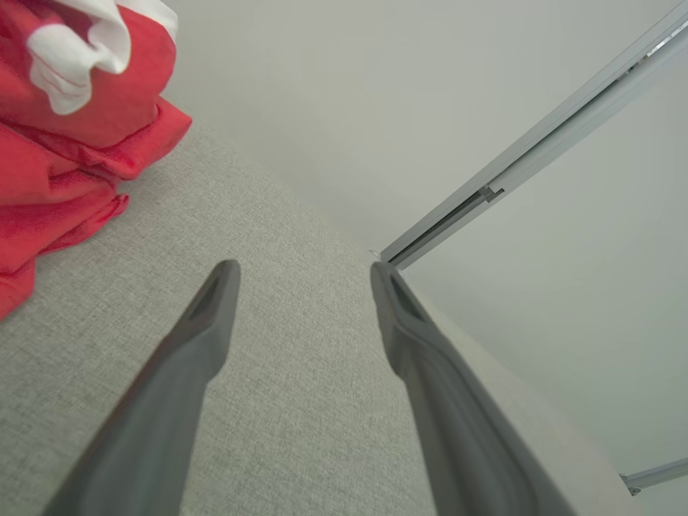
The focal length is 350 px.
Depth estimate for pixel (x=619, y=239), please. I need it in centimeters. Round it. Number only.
72
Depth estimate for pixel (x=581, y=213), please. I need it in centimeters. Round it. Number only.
70
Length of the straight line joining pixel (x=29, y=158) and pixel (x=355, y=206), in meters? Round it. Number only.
0.62
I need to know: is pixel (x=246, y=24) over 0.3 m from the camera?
yes
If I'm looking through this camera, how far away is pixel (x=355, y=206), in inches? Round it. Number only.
29
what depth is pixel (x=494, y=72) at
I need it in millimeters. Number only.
576
